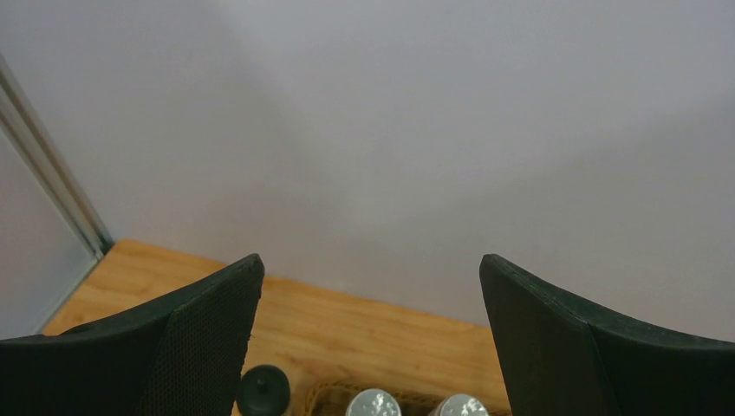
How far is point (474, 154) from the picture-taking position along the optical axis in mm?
410

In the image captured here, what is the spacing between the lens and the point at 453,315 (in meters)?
0.644

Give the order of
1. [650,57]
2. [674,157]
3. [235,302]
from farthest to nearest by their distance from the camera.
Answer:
[674,157], [650,57], [235,302]

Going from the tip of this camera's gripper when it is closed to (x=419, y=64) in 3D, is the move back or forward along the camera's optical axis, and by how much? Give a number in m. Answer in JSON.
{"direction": "forward", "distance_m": 0.202}

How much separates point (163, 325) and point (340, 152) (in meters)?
0.376

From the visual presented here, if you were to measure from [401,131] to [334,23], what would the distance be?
12.6 centimetres

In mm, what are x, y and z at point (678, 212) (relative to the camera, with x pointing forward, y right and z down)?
(413, 340, 1)

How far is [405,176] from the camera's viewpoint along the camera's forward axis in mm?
449

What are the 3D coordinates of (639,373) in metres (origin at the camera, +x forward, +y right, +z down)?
(0.063, 0.045, 0.027)

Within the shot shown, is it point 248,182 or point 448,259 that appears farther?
point 448,259

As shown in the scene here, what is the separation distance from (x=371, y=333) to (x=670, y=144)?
47.0cm

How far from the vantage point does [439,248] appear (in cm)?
53.0

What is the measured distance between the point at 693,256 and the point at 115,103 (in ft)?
2.402

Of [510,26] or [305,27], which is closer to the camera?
[510,26]

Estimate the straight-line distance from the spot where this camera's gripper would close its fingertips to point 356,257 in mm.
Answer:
436

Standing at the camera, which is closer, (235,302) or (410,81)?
(235,302)

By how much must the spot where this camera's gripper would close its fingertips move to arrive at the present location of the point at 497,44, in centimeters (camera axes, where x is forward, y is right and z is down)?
(17.7, 10.9, -16.5)

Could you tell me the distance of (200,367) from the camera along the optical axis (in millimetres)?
93

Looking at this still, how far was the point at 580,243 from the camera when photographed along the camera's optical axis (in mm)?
473

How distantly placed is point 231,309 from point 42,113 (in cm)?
56.1

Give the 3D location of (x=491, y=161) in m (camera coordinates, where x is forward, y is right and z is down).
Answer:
(0.412, 0.129, -0.055)

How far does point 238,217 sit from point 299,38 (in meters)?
0.301

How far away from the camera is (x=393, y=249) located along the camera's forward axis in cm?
54.9

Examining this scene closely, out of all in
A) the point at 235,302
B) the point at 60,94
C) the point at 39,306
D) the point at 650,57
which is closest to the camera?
the point at 235,302

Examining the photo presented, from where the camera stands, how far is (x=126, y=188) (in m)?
0.564

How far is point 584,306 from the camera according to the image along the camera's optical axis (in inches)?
3.66

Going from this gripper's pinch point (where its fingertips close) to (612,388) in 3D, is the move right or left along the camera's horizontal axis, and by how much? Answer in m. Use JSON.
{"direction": "right", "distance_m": 0.045}
